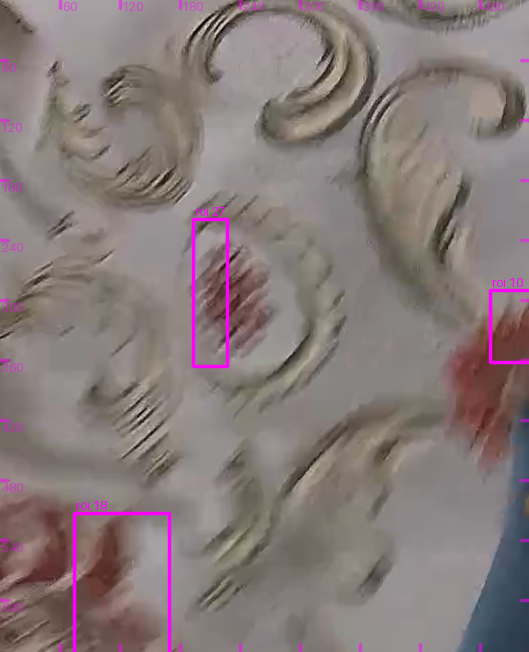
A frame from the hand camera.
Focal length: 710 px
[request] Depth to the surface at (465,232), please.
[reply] Its depth is about 19 centimeters.
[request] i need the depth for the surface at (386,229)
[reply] The camera is 19 centimeters from the surface at (386,229).
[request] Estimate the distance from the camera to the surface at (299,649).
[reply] About 22 centimeters.
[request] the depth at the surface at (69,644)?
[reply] Around 28 centimeters.
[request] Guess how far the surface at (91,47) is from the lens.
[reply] About 26 centimeters.
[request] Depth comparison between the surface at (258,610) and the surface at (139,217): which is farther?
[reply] I'd go with the surface at (139,217).
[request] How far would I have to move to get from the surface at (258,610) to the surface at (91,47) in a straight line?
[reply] ~22 centimeters
